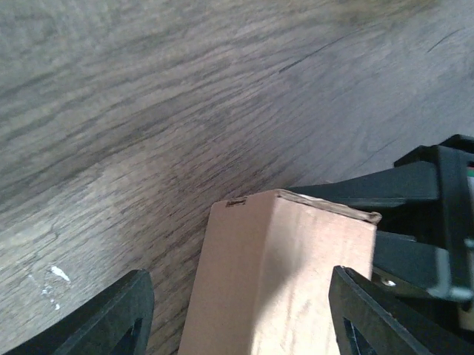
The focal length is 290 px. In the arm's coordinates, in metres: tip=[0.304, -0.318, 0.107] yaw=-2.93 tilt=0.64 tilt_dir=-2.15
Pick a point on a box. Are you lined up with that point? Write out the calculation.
Box: at (275, 243)
Where the gripper would land, going straight down: (169, 236)
Error right in the picture ≈ 0.015 m
Error up in the picture ≈ 0.012 m (as if seen from straight overhead; perspective puts the point's pixel below the landing spot)
Picture right, in the arm's axes = (cos(yaw), sin(yaw)) = (cos(-2.93), sin(-2.93)) = (-0.978, -0.210)
Picture up, in the arm's axes = (-sin(yaw), cos(yaw)) = (0.210, -0.978)
Move = error right × picture right + error up × picture up = 0.015 × (-0.978, -0.210) + 0.012 × (0.210, -0.978) = (-0.012, -0.015) m
Goal = tip + move = (0.304, -0.318) + (-0.012, -0.015) = (0.292, -0.333) m
Length of the move = √((-0.012)² + (-0.015)²) = 0.019 m
Lined up (within 0.02 m)? 0.019 < 0.02, so yes
